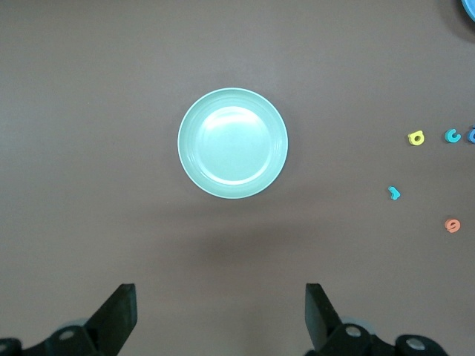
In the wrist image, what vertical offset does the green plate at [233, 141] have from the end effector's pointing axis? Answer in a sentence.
The up/down offset of the green plate from the tool axis, in the gripper's own frame, is 4.1 inches up.
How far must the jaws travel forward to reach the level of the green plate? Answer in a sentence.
Looking down the gripper's axis, the fingertips are behind the green plate by 14.9 inches.
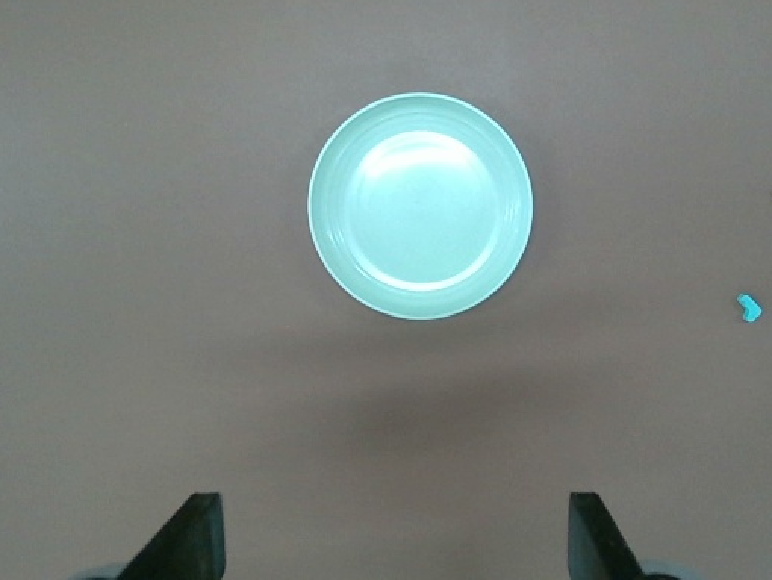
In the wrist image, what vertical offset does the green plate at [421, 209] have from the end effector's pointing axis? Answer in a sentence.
The up/down offset of the green plate from the tool axis, in the gripper's own frame, is 3.8 inches up.
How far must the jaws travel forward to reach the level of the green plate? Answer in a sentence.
Looking down the gripper's axis, the fingertips are behind the green plate by 14.9 inches.
